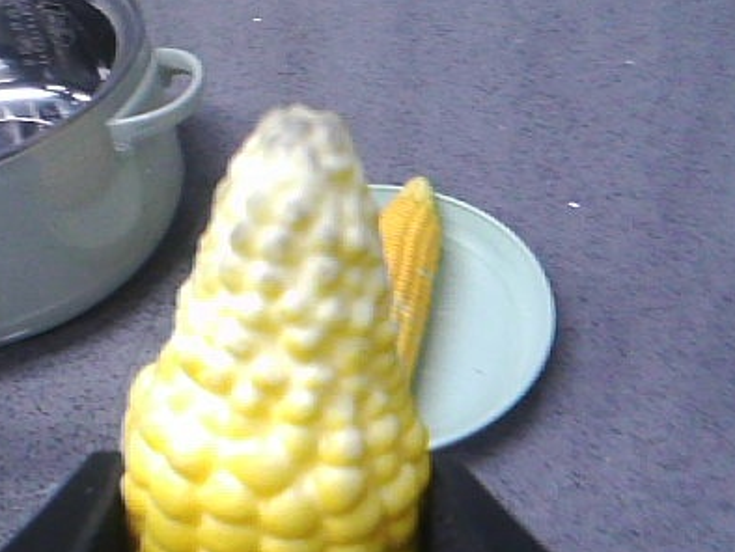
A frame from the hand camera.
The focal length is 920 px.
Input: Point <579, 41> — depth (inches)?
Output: 28.1 inches
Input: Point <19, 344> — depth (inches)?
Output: 20.2 inches
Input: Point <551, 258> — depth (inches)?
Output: 21.6 inches
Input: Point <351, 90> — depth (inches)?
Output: 26.8 inches
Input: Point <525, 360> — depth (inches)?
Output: 18.5 inches
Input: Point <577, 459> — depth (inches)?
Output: 17.7 inches
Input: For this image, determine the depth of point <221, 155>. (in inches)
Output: 24.8 inches
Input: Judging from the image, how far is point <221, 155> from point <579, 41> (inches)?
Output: 11.2 inches
